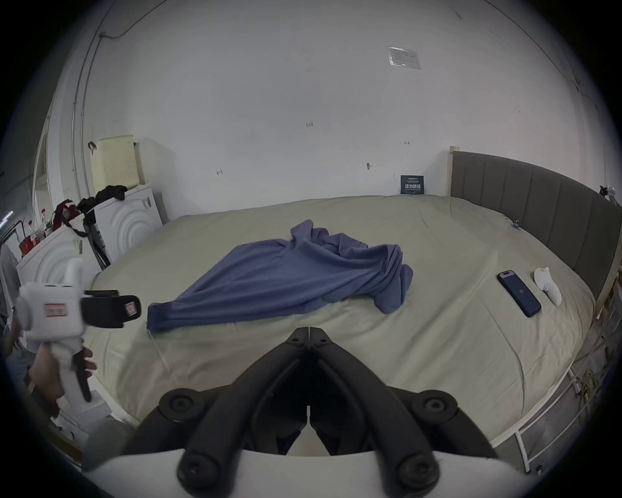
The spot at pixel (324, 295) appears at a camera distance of 33.2 centimeters.
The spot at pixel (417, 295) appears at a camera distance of 32.0 centimeters.
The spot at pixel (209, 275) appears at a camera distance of 43.7 centimeters.
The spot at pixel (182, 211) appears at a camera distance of 124.3 centimeters.
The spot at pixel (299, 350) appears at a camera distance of 8.1 centimeters.
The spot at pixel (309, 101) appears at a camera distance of 87.1 centimeters.
